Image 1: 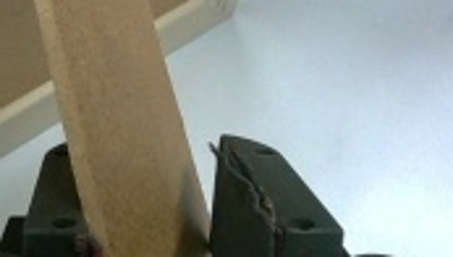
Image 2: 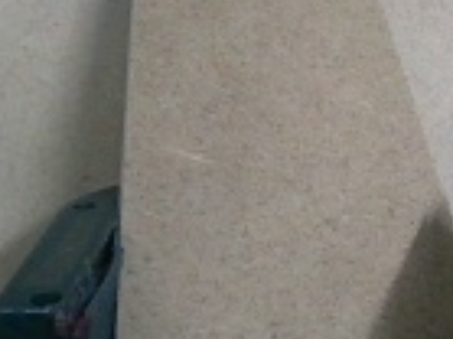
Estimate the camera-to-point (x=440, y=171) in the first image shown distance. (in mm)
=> That's 226 millimeters.
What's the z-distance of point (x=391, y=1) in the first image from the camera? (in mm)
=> That's 275 millimeters.
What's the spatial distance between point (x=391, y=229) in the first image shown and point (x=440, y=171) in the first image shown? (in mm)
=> The distance is about 33 millimeters.
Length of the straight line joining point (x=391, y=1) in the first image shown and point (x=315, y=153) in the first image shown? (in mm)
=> 92 millimeters
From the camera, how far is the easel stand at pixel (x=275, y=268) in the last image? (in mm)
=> I'd say 86 millimeters.
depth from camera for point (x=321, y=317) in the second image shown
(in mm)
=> It's 84 millimeters away.
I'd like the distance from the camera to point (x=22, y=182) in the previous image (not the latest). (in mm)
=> Maybe 195 millimeters.
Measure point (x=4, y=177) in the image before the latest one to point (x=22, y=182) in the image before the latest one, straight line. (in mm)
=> It's about 7 millimeters.
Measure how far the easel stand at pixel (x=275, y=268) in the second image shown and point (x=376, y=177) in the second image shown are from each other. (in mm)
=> 21 millimeters
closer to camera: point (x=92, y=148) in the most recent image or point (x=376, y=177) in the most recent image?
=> That would be point (x=376, y=177) in the most recent image.
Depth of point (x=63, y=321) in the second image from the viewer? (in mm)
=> Roughly 67 millimeters from the viewpoint.
